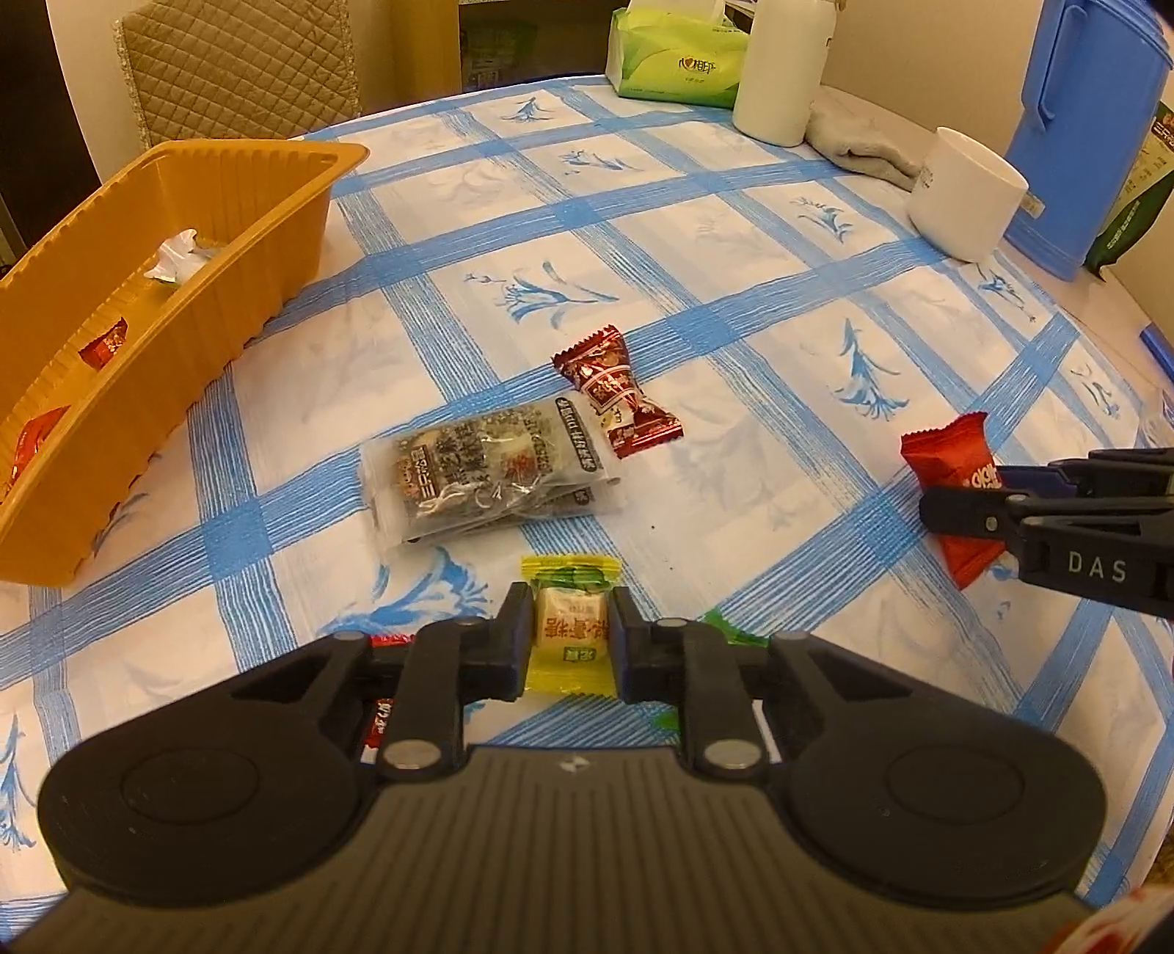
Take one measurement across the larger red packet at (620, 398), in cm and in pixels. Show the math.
Actual span ~ 5.1 cm
Edges: (581, 341), (652, 446)
Span in pixels = sqrt((652 - 581)**2 + (446 - 341)**2) = 127 px
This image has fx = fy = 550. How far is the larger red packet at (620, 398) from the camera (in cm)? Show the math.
Distance = focal length * actual span / span in pixels = 550 * 5.1 / 127 = 22.1 cm
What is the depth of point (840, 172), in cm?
37.9
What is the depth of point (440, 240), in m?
0.28
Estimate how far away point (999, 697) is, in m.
0.15
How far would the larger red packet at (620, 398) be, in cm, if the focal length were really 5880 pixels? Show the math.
Distance = focal length * actual span / span in pixels = 5880 * 5.1 / 127 = 236.1 cm
